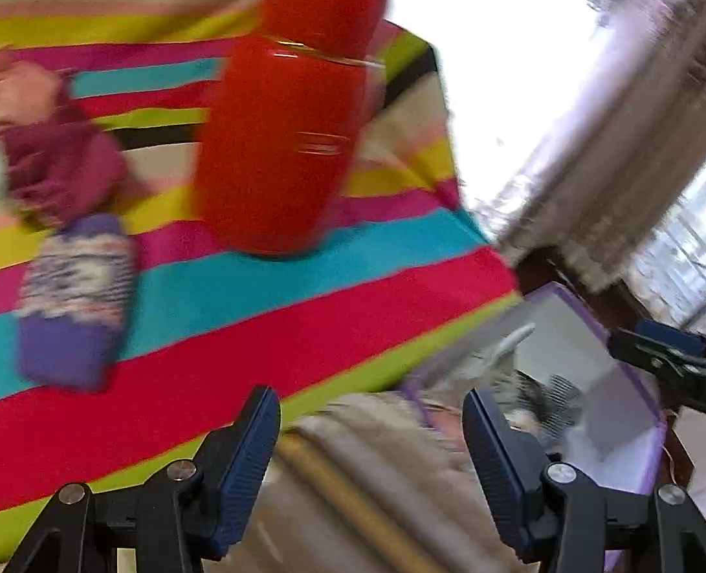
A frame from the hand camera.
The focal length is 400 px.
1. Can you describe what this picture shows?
A robot gripper is over a brightly striped cloth holding a red container and some knitted or crumpled fabric items, with a purple-edged white box and curtains to the right.
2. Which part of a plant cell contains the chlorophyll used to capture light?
The chloroplasts contain the chlorophyll.
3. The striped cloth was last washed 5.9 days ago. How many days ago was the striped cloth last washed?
5.9 days ago
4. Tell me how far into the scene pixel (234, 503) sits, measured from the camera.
Along the camera's viewing axis, pixel (234, 503) is 3.0 inches out.
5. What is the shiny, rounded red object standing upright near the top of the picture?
It looks like a red container, possibly a thermos.
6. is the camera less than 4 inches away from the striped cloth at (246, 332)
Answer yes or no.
no
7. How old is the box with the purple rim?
The photo can't tell us that.
